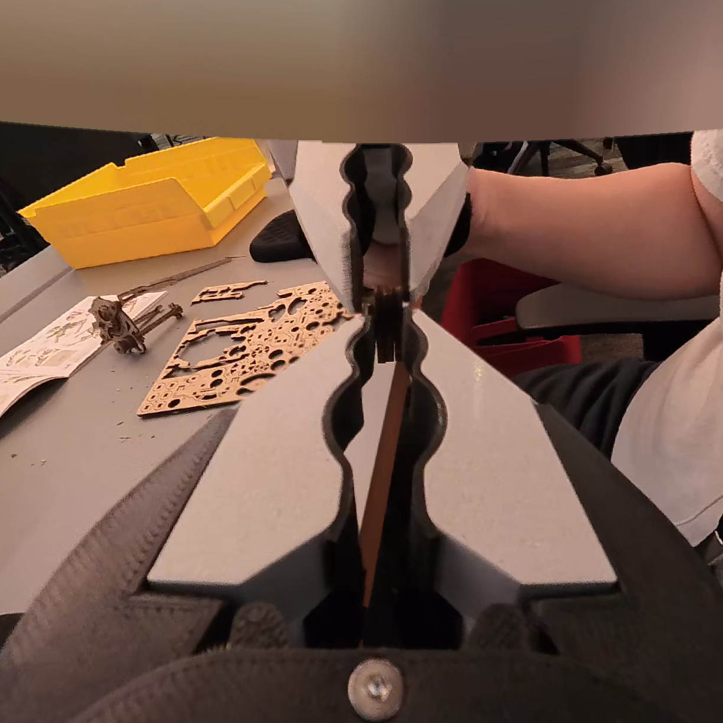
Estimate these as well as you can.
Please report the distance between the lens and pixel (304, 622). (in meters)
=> 0.221 meters
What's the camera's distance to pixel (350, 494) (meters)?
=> 0.078 meters
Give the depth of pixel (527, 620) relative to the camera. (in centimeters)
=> 6.0 centimeters
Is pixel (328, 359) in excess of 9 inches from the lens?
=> no
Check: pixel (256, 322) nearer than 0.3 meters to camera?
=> no
